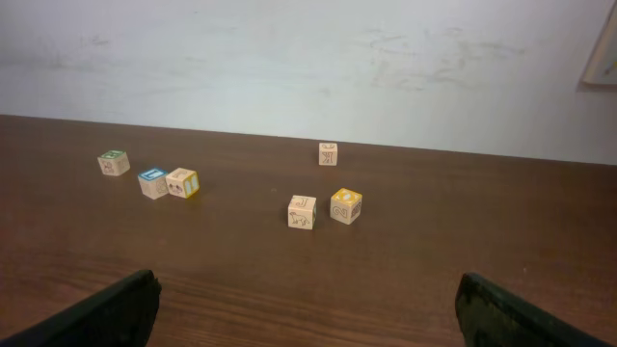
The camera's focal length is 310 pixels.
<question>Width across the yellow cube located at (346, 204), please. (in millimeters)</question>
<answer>41</answer>
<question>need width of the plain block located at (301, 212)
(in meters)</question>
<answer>0.033</answer>
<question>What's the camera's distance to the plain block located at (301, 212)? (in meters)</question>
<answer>0.378</answer>
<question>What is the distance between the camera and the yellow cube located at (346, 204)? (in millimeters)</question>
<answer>389</answer>
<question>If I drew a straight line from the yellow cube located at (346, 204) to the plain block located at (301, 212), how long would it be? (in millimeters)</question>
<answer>58</answer>
